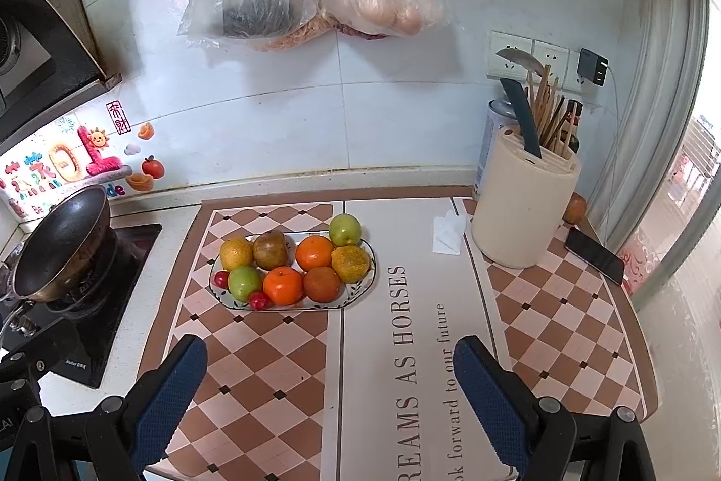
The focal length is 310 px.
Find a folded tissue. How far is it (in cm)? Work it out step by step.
Location: (447, 235)
Opposite edges: (445, 254), (451, 210)
Size in pixels = √((451 − 445)² + (254 − 210)²) = 44 px
True size ≈ 7.7 cm
Distance = focal length × true size / size in pixels = 310 × 7.7 / 44 = 54.2 cm
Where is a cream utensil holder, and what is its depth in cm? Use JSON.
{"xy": [523, 205], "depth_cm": 38.7}
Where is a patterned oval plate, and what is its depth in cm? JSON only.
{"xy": [367, 283], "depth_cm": 46.3}
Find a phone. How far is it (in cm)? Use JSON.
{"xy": [594, 255], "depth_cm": 45.2}
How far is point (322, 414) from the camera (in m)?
0.367
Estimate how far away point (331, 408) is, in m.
0.371
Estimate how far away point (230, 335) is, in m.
0.457
